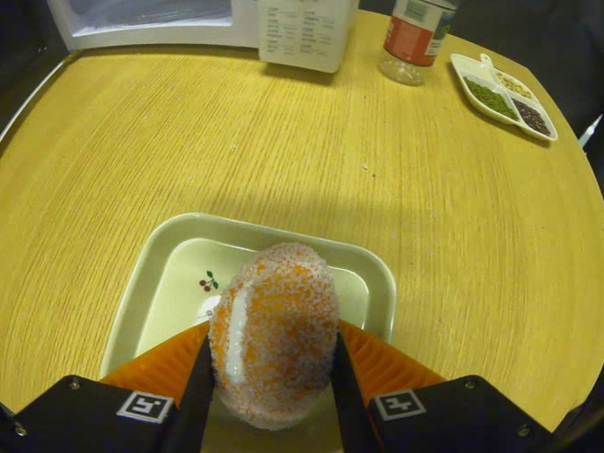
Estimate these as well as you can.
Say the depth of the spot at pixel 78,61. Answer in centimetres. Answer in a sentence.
Looking through the camera, the spot at pixel 78,61 is about 25.4cm away.
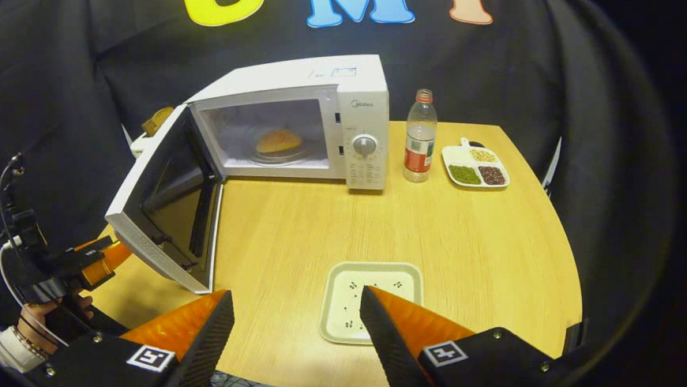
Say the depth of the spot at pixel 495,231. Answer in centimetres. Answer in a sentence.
Looking through the camera, the spot at pixel 495,231 is about 41.8cm away.
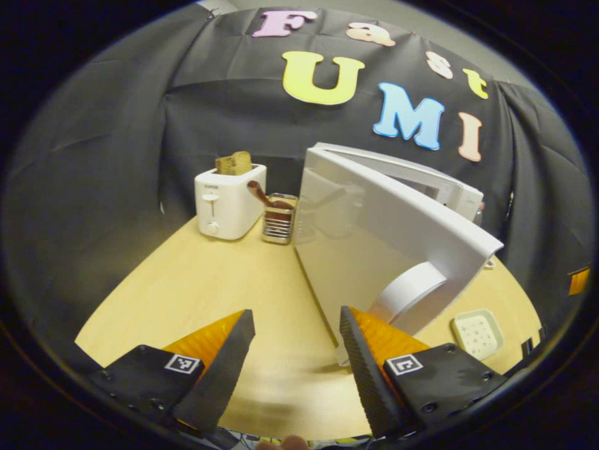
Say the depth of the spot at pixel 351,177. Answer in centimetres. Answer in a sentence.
Looking through the camera, the spot at pixel 351,177 is about 21.1cm away.
